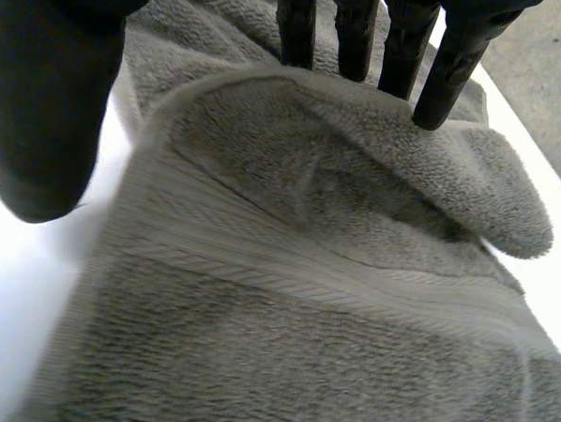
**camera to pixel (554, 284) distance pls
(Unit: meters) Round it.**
Roughly 0.33 meters

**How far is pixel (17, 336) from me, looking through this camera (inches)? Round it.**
Roughly 4 inches

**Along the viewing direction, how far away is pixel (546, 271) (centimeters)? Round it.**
Roughly 33 centimeters

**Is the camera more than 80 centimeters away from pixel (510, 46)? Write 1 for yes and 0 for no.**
0

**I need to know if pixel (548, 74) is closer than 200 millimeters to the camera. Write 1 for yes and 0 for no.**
0

